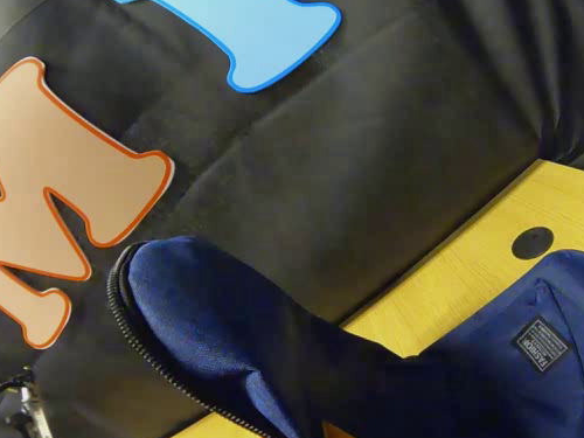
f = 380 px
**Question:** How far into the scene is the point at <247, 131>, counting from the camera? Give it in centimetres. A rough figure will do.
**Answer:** 42cm

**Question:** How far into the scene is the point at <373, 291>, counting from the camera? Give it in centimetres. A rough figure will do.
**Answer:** 50cm

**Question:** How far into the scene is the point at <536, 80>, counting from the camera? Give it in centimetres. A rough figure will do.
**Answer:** 42cm

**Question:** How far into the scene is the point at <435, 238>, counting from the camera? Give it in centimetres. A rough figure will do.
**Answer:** 50cm

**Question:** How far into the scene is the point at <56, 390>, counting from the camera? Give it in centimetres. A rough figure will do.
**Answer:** 48cm

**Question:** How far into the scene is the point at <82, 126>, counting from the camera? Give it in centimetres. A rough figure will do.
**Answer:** 39cm

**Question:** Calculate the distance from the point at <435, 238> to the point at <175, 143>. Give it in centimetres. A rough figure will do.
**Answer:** 37cm

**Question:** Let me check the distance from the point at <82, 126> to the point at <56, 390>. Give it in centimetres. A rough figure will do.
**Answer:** 48cm

